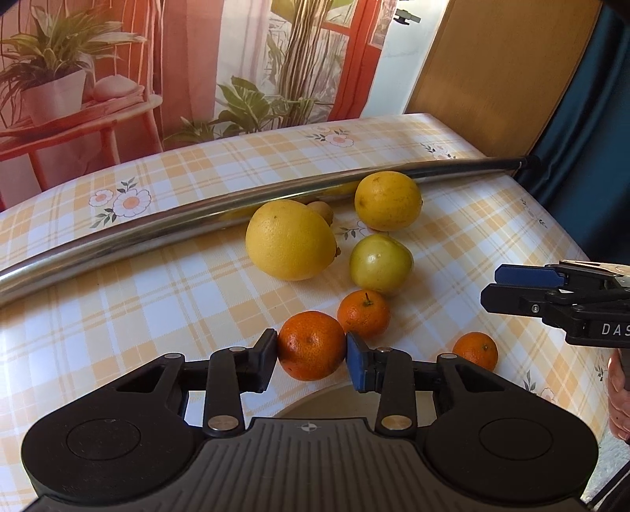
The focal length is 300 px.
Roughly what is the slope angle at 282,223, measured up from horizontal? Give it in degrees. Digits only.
24
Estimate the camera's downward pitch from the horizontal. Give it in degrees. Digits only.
49
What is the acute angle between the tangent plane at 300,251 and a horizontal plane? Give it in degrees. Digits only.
55
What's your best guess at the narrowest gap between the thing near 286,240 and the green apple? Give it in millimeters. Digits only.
13
